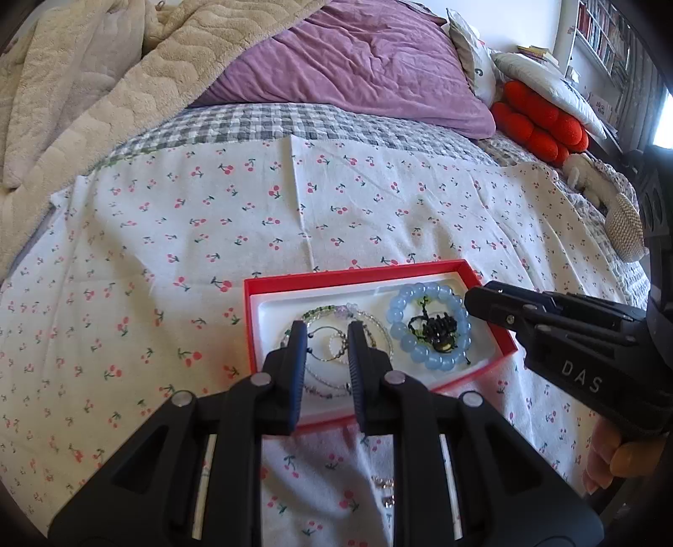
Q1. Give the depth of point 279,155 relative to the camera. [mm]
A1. 287 millimeters.

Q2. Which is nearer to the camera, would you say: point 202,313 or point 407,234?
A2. Point 202,313.

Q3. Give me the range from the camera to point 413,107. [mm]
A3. 488 millimeters.

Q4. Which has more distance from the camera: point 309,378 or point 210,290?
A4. Point 210,290.

